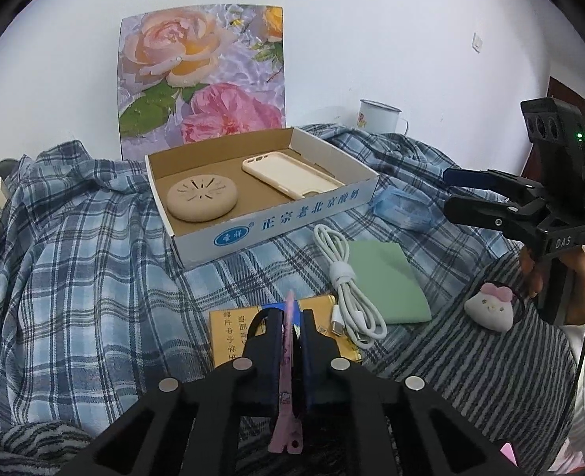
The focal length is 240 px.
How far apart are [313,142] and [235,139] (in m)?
0.117

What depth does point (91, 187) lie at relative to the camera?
0.248 metres

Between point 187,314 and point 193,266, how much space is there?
47 millimetres

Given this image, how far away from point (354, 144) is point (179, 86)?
315mm

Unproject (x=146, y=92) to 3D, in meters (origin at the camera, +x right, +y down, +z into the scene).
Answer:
(-0.238, -0.244, 0.291)

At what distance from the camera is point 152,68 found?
0.909 ft

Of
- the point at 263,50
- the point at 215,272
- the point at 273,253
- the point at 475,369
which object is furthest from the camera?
the point at 263,50

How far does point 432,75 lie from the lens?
0.621 meters

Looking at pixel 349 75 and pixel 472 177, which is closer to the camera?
pixel 472 177

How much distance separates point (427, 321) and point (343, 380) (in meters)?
0.128

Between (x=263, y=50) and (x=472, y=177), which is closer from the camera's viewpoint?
(x=472, y=177)

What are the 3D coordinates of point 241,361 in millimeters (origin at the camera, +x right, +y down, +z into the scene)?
(-18, 44, 77)

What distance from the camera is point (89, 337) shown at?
120 millimetres

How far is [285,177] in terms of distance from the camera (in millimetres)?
315

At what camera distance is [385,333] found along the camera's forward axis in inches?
5.21

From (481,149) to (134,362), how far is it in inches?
65.98

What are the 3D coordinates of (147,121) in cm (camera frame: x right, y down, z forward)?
(-23.6, -19.6, 31.4)

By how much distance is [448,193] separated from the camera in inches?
13.91

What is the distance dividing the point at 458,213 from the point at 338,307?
4.01 inches

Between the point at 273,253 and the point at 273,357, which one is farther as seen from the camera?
the point at 273,253

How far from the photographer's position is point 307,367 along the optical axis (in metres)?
0.076

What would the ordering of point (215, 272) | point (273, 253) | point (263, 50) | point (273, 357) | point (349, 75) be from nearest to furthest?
1. point (273, 357)
2. point (215, 272)
3. point (273, 253)
4. point (263, 50)
5. point (349, 75)

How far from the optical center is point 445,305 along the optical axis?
0.557 ft
